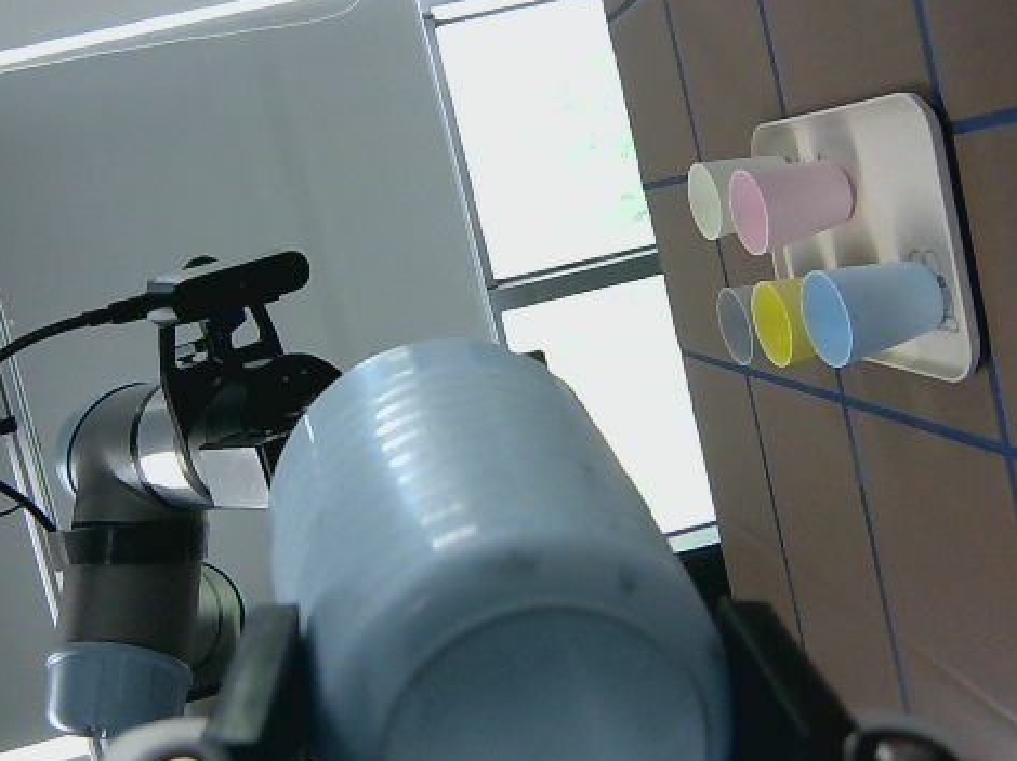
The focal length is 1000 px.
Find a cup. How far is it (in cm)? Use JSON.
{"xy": [860, 310], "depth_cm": 73.4}
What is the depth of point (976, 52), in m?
0.655
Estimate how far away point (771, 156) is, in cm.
98.5
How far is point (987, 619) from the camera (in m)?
0.806
